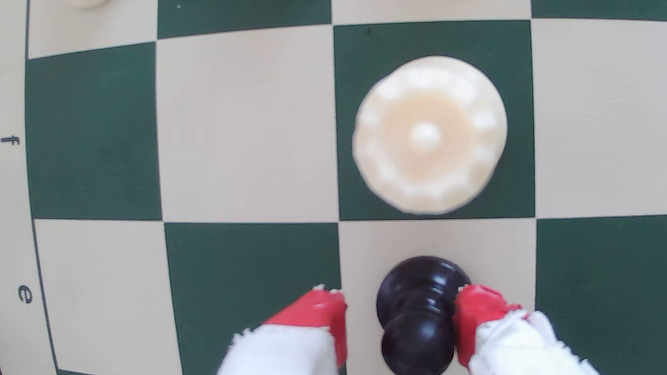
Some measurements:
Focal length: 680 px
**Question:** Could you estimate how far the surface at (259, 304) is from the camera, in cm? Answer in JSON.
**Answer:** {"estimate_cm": 13}

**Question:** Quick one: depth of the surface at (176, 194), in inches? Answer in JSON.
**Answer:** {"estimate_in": 5}

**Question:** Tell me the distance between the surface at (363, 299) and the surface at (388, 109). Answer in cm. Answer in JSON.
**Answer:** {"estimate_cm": 6}

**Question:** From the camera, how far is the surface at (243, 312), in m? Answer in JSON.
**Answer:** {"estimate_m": 0.13}

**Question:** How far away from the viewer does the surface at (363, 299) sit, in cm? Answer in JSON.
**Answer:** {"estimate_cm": 13}

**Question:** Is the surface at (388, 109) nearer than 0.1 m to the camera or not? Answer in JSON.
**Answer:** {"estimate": true}

